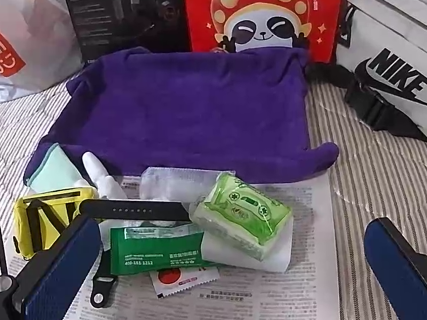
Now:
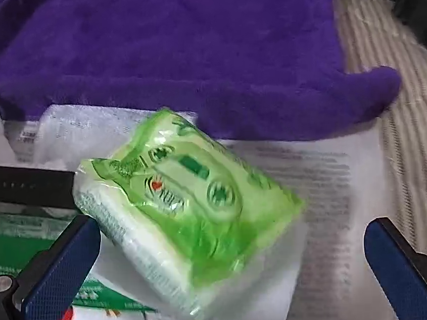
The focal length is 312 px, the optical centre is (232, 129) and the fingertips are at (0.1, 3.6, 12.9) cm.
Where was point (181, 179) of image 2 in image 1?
[246, 207]
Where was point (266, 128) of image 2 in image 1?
[267, 178]
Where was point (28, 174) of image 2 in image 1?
[145, 205]
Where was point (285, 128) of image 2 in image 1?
[277, 177]
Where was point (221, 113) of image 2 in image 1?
[245, 170]
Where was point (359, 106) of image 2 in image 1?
[315, 166]
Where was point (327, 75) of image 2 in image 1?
[297, 152]
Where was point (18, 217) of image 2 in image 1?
[138, 228]
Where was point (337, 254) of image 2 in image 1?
[308, 233]
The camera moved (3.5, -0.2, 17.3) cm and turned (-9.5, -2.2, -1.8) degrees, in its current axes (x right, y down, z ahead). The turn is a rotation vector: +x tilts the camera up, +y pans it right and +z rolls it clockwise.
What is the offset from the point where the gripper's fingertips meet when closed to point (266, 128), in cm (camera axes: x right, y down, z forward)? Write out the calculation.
Same point in image 1: (267, 178)
Lens distortion: too large to triangulate
Estimated depth ≈ 16.8 cm
Right of the camera = (x - centre x) · depth / focal length = (266 - 232) · 16.8 / 312 = 1.8 cm
Down from the camera = (y - centre y) · depth / focal length = (128 - 129) · 16.8 / 312 = -0.1 cm
Offset = (right, down, depth) - fingertips = (1.8, -0.1, 16.8) - (0.1, 3.6, 12.9) = (1.7, -3.7, 3.9) cm
If I closed now, would that point be between the fingertips? no
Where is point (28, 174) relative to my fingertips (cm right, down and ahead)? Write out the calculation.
Same point in image 1: (145, 205)
Lens distortion: too large to triangulate
Estimated depth ≈ 13.9 cm
Right of the camera ≈ -10.9 cm
Down from the camera ≈ 2.4 cm
Offset = (right, down, depth) - fingertips = (-10.9, 2.4, 13.9) - (0.1, 3.6, 12.9) = (-11.0, -1.2, 1.0) cm
If I closed now, would that point be between the fingertips? no
